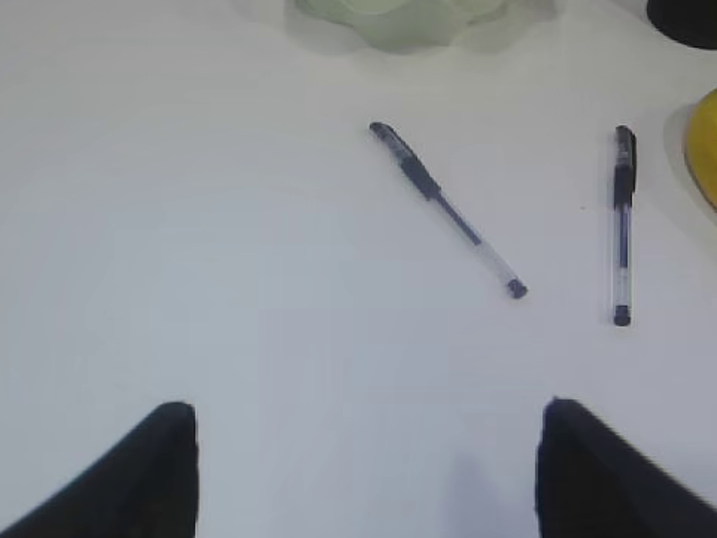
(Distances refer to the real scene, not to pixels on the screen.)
Q: distance between the spot at pixel column 532, row 27 and the spot at pixel column 425, row 431?
33.7 cm
how far the spot at pixel column 382, row 345 from the spot at pixel column 255, row 461
8.8 cm
what's the real distance the spot at pixel column 307, row 99 to the spot at pixel column 319, row 336
18.5 cm
Which of the two, the spot at pixel column 307, row 99 or the spot at pixel column 319, row 336, is further from the camera?
the spot at pixel column 307, row 99
Is it the spot at pixel column 191, row 331 or the spot at pixel column 532, row 27 that's closer to the camera?
the spot at pixel column 191, row 331
i need the depth for the spot at pixel column 255, row 461
34.6 cm
What's the camera depth reading for the spot at pixel column 382, row 345?
38.4 cm
